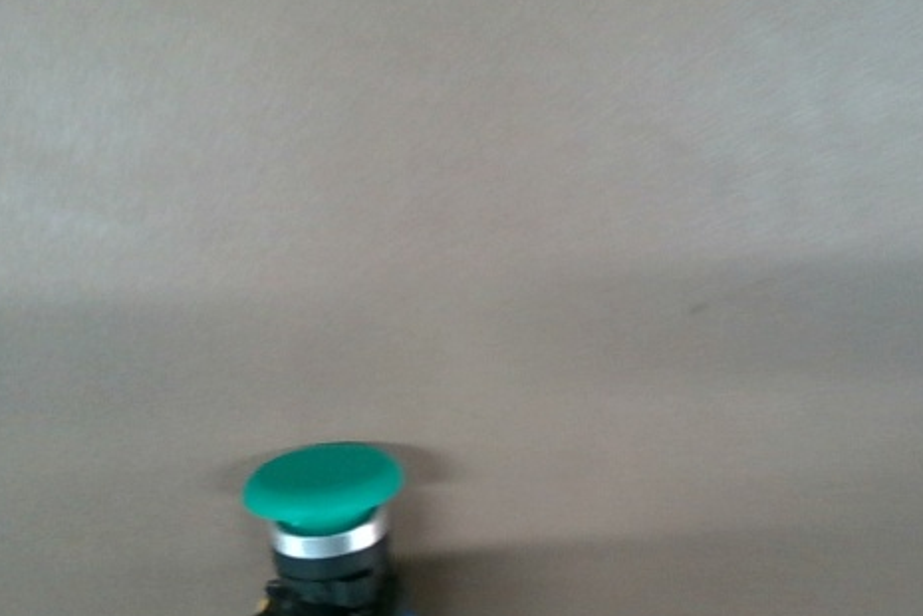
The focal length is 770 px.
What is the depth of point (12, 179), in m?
0.19
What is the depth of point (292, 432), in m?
0.20
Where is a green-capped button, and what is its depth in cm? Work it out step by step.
Location: (320, 489)
Opposite edges: (245, 489), (397, 489)
Apparent size = 397 - 245 = 152 px
Physical size ≈ 3.7 cm
Distance from the camera = focal length · physical size / apparent size = 770 · 3.7 / 152 = 18.7 cm
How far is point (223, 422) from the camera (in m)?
0.20
